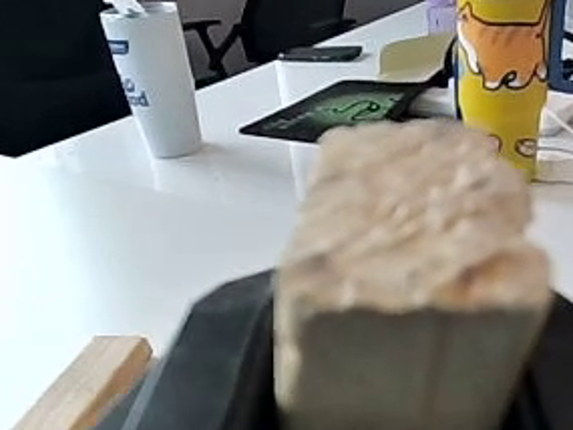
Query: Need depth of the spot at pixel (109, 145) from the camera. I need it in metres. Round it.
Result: It's roughly 0.87m from the lens.
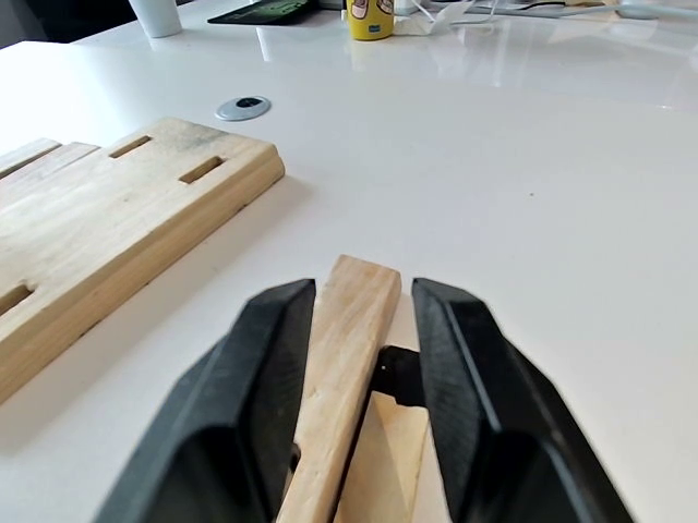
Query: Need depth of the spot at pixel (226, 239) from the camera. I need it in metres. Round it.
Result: It's roughly 0.22m from the lens.
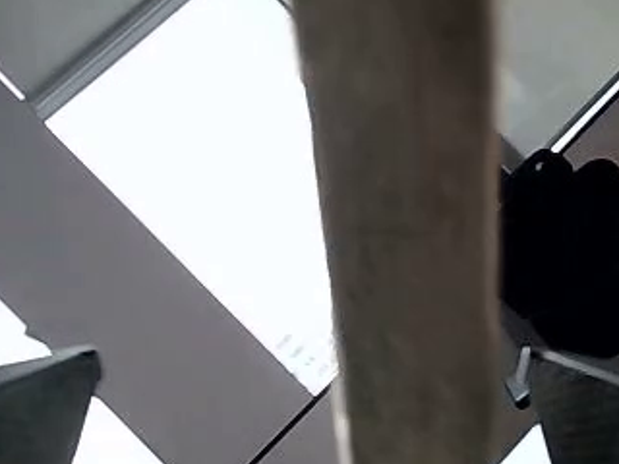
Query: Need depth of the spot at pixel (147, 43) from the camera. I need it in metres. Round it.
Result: It's roughly 2.22m from the lens.
